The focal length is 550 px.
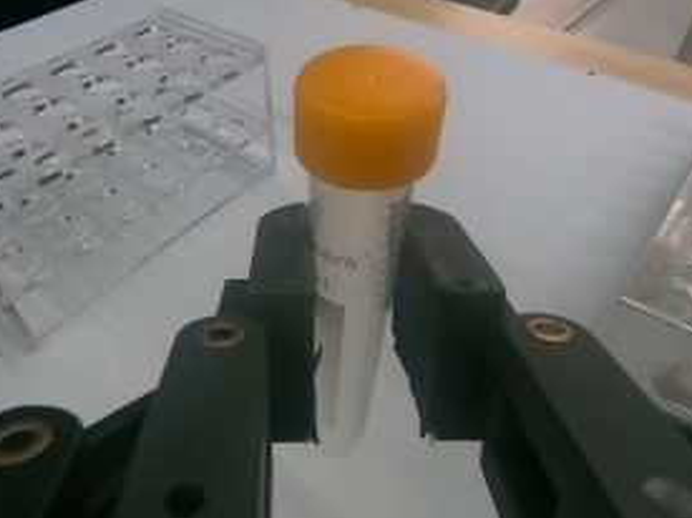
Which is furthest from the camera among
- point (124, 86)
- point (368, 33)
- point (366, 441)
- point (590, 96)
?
point (368, 33)

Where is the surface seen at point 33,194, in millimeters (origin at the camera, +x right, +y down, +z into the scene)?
(-114, -24, 193)

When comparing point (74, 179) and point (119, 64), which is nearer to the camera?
point (74, 179)

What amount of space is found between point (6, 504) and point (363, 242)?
0.05 metres

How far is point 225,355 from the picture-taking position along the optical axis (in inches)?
2.56

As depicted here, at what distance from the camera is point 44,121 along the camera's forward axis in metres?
0.21

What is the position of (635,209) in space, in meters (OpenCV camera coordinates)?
(0.148, -0.025, 0.289)

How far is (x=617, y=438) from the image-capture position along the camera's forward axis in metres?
0.06

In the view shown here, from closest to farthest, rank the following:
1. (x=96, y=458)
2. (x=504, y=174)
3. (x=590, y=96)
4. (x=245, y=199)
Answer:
(x=96, y=458) → (x=245, y=199) → (x=504, y=174) → (x=590, y=96)

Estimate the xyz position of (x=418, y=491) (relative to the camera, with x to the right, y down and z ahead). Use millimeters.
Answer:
(24, 79, 187)

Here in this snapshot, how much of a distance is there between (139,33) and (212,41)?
0.04 metres

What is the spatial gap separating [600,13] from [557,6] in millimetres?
163

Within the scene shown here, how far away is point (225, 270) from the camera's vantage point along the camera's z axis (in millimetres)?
253

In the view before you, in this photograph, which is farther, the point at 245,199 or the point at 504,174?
the point at 504,174

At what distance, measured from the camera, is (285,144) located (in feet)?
1.06

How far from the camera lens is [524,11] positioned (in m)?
2.18

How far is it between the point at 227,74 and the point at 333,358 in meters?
0.18

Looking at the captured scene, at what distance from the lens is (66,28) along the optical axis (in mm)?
431

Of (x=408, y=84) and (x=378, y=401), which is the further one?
(x=378, y=401)

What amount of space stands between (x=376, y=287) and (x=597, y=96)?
341 millimetres

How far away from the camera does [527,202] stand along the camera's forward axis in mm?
292

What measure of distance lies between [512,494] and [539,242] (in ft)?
0.71

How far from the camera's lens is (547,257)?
265 millimetres
